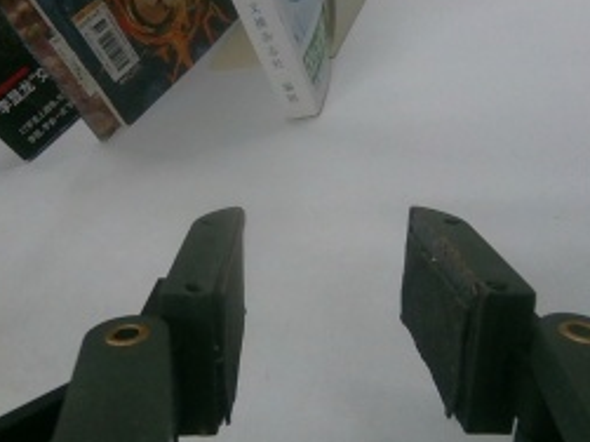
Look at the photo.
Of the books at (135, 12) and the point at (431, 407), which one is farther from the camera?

The books at (135, 12).

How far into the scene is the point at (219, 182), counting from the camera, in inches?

9.0 in.

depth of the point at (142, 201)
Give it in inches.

9.5 in.

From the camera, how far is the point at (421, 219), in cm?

9.5 cm.

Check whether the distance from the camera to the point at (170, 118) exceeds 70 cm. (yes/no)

No.

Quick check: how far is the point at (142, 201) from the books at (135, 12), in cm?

10.7 cm.

